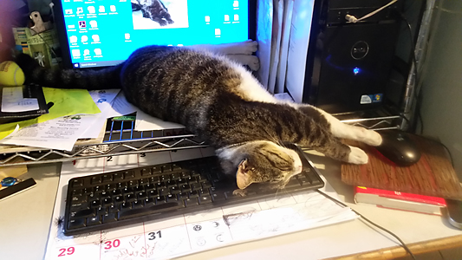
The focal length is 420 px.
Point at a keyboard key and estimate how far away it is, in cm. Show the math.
Location: (148, 211)
Edges: (119, 216), (179, 204)
Span in the image = √((179 - 119)² + (216 - 204)²) = 61 px
Physical span ≈ 9.8 cm
Depth = focal length · physical span / span in the image = 420 · 9.8 / 61 = 67.5 cm
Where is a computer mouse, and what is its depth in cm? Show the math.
Location: (399, 147)
Edges: (378, 132), (417, 161)
Span in the image = √((417 - 378)² + (161 - 132)²) = 49 px
Physical span ≈ 8.9 cm
Depth = focal length · physical span / span in the image = 420 · 8.9 / 49 = 76.3 cm
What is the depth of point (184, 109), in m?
0.841
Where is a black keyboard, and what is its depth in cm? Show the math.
Location: (163, 192)
Edges: (67, 205), (316, 174)
Span in the image = √((316 - 67)² + (205 - 174)²) = 251 px
Physical span ≈ 41.9 cm
Depth = focal length · physical span / span in the image = 420 · 41.9 / 251 = 70.1 cm
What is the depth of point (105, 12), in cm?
88.4
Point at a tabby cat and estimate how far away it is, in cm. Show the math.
Location: (219, 111)
Edges: (19, 56), (365, 158)
Span in the image = √((365 - 19)² + (158 - 56)²) = 361 px
Physical span ≈ 71.2 cm
Depth = focal length · physical span / span in the image = 420 · 71.2 / 361 = 82.8 cm
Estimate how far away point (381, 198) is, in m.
0.697
